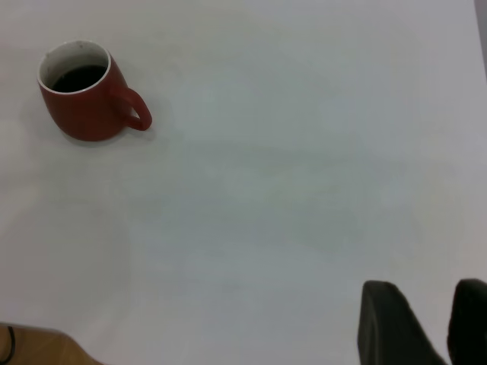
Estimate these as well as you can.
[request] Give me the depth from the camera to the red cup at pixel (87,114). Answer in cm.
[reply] 52.0cm
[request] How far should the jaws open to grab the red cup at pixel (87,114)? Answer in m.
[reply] 0.095m
